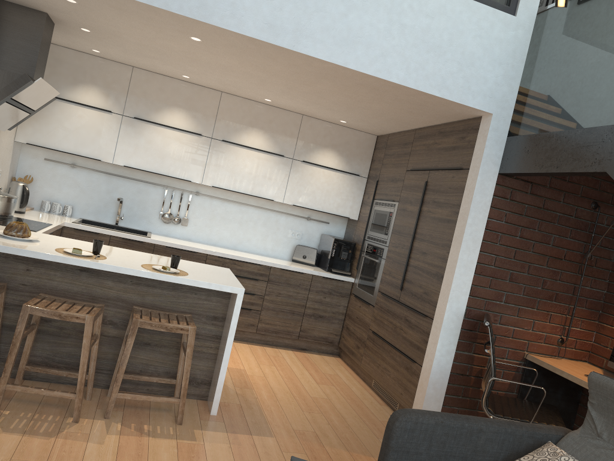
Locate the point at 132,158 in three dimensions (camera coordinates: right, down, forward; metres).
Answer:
(-1.68, -0.69, 5.14)

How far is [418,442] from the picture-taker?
238cm

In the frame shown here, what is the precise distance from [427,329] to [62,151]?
3640mm

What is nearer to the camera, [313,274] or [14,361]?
[14,361]

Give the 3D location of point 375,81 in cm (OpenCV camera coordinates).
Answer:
(47, -102, 366)

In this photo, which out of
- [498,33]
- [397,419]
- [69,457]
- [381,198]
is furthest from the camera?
[381,198]

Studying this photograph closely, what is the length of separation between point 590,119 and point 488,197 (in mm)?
882

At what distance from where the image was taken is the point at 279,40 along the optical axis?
11.0 ft

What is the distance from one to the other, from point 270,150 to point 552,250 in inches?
112

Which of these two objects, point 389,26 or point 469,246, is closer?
point 389,26

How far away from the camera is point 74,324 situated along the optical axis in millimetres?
3389

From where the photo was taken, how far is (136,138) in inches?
202

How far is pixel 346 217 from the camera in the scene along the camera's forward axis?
5767 mm

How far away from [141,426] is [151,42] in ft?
8.89

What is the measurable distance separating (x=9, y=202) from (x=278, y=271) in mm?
2455

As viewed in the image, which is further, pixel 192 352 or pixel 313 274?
pixel 313 274

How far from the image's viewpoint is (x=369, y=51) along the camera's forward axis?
3.50 meters

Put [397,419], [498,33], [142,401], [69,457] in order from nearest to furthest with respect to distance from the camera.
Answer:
1. [397,419]
2. [69,457]
3. [142,401]
4. [498,33]

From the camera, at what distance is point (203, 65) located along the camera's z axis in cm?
437

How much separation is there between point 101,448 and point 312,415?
1573 mm

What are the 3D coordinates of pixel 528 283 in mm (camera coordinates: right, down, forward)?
(1671, 396, 4011)

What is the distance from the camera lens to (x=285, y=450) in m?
3.19

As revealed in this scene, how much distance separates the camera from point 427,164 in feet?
15.0
